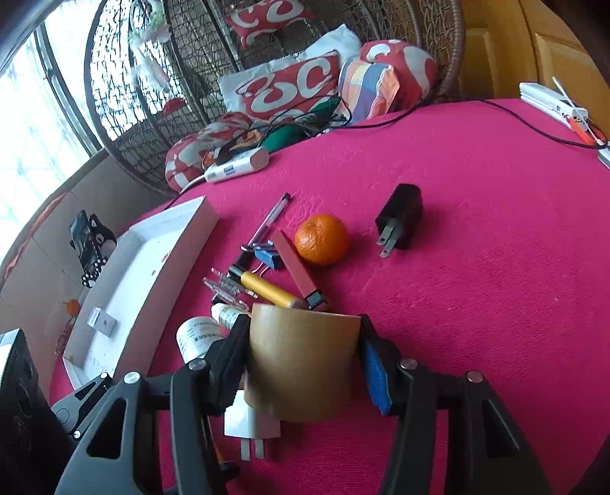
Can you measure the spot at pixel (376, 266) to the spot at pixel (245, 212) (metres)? They're about 0.191 metres apart.
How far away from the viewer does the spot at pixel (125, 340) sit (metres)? Looks like 0.159 metres.
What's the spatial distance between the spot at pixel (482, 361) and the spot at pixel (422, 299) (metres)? 0.055 metres
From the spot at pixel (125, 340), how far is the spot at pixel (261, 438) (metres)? It comes to 0.156 metres.
